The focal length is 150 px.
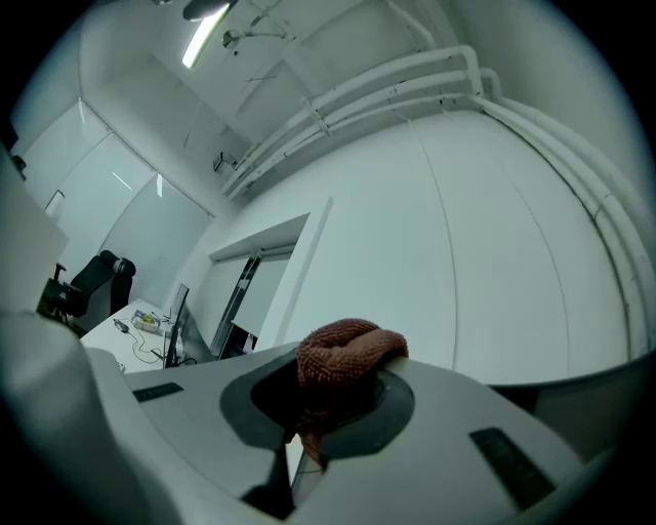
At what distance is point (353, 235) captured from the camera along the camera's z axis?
545mm

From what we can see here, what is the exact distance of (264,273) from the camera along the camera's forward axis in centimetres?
113.5

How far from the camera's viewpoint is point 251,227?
133.5 centimetres

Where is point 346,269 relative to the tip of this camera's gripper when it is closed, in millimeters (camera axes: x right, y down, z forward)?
(75, -38, 374)

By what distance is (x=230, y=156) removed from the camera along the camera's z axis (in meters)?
2.046

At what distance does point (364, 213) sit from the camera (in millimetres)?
572

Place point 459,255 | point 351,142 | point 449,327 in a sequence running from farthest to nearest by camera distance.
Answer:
point 351,142, point 459,255, point 449,327

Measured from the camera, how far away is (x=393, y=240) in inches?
17.21

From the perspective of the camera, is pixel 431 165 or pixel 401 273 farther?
pixel 431 165

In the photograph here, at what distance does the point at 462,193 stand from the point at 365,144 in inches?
37.18

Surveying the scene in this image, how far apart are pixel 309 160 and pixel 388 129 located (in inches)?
40.82

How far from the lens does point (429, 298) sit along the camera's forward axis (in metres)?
0.302

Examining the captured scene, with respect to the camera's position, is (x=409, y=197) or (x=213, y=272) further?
(x=213, y=272)

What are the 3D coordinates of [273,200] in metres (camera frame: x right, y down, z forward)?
(-0.528, -0.653, 1.467)

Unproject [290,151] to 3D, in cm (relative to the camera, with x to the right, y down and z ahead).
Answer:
(-36.7, -120.9, 141.6)

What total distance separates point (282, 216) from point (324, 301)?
28.66 inches

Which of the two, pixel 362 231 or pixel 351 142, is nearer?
pixel 362 231

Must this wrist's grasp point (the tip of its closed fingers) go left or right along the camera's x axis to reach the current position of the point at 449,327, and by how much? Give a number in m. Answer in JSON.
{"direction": "right", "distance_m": 0.257}

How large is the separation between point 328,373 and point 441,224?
474 mm

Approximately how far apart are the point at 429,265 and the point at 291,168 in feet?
6.942

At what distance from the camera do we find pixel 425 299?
0.307 meters

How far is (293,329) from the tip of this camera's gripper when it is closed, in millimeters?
408

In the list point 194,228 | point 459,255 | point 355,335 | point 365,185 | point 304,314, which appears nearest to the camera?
point 355,335

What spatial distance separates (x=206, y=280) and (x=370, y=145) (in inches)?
100.87

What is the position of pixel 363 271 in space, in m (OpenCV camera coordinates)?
(0.111, 0.020, 0.443)

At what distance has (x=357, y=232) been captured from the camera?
54.3 centimetres

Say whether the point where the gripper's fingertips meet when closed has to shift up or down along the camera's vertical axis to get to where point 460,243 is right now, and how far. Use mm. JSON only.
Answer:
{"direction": "up", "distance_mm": 106}
